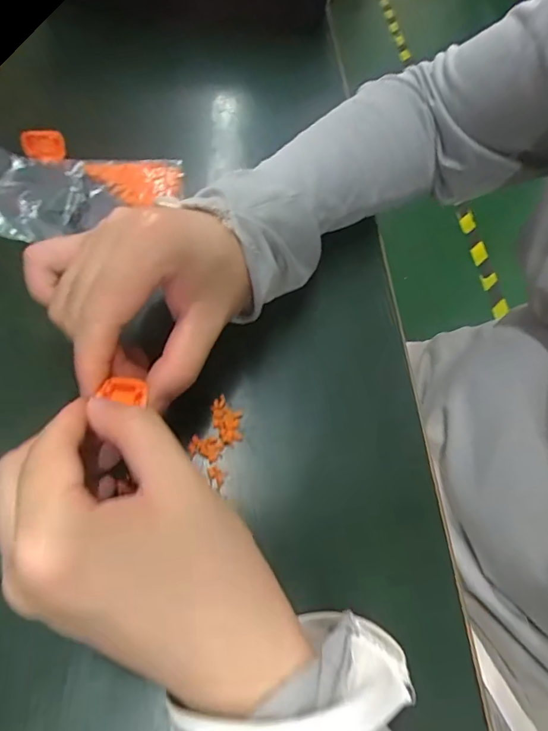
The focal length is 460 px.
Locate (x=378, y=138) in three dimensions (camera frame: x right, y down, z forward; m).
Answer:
(0.078, -0.169, 0.345)

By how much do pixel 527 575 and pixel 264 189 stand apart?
0.304 meters

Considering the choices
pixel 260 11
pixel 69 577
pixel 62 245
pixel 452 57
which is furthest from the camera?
pixel 260 11

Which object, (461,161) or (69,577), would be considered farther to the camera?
(461,161)

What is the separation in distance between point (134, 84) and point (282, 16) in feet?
0.663

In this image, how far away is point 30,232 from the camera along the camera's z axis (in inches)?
12.43

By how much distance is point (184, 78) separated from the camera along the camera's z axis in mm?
610

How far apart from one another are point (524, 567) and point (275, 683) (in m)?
0.236

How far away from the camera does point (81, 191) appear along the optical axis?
1.136 feet

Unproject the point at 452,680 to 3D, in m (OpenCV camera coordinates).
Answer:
(0.132, 0.235, 0.344)

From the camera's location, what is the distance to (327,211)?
313 mm

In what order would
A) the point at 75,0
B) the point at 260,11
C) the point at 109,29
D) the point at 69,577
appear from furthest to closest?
the point at 260,11, the point at 109,29, the point at 75,0, the point at 69,577

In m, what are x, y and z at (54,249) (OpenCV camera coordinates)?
(-0.111, -0.058, 0.233)

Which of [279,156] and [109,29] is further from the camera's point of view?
[109,29]

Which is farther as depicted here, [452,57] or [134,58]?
[134,58]

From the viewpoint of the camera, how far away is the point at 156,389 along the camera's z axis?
22.1 cm

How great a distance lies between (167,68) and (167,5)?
0.117m

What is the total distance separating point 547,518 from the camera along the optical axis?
30.2 centimetres

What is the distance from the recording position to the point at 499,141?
334mm

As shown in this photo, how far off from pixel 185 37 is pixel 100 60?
0.102 m

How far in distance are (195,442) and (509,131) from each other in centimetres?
30.3

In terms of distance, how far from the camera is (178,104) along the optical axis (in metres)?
0.668

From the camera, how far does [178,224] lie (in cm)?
21.7
